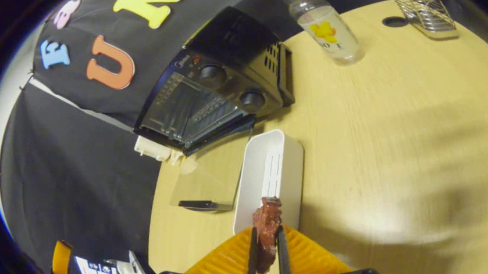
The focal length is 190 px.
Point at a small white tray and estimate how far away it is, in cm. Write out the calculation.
Location: (271, 178)
Opposite edges: (239, 179), (301, 186)
Size in pixels = √((301 − 239)² + (186 − 179)²) = 62 px
Physical size ≈ 8.2 cm
Depth = focal length × physical size ÷ size in pixels = 190 × 8.2 ÷ 62 = 25.1 cm
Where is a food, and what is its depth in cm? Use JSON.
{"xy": [266, 219], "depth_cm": 13.4}
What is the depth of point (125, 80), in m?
0.640
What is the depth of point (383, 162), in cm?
17.6
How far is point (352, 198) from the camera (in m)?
0.184
